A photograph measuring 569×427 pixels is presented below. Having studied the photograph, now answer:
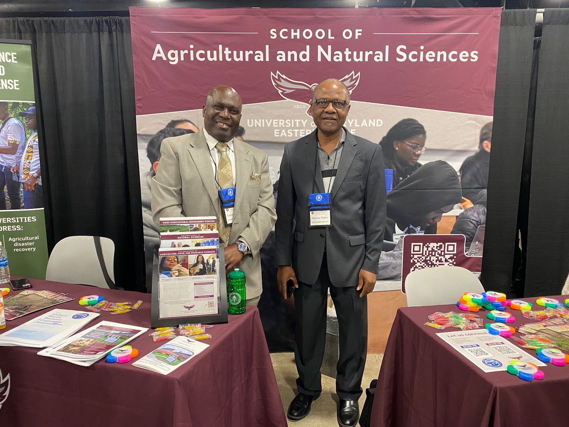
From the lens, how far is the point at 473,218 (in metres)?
3.05

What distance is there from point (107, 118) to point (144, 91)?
48 cm

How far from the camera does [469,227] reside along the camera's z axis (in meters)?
3.05

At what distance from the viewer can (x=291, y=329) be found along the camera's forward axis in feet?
10.5

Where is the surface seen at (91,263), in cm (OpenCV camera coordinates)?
(-120, 31, 250)

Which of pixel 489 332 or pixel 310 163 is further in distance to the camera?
pixel 310 163

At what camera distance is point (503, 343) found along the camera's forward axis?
151cm

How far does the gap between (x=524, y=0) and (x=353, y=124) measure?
1.77 meters

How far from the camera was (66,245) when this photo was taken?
253cm

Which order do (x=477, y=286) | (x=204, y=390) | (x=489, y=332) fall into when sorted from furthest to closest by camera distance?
(x=477, y=286), (x=489, y=332), (x=204, y=390)

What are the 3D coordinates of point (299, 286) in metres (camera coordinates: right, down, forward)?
(0.08, 0.41, 2.27)

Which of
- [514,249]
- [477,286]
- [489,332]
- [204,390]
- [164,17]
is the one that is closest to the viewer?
[204,390]

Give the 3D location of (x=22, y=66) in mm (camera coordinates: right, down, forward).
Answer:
(-1861, -1042, 2854)

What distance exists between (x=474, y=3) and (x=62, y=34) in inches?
130

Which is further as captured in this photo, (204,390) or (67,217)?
(67,217)

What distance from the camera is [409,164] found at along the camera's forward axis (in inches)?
117

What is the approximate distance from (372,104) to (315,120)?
98cm

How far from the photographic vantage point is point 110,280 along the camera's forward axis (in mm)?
2471

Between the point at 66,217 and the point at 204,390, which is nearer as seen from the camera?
the point at 204,390

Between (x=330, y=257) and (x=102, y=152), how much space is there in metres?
2.11

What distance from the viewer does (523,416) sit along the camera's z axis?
1282mm

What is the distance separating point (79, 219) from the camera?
3.21m

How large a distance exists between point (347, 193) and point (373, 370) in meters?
1.49
